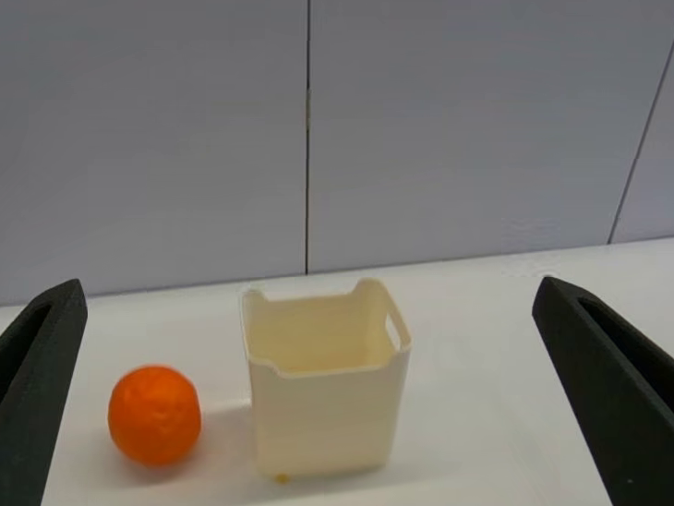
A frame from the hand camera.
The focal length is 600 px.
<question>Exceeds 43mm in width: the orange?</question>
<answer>yes</answer>
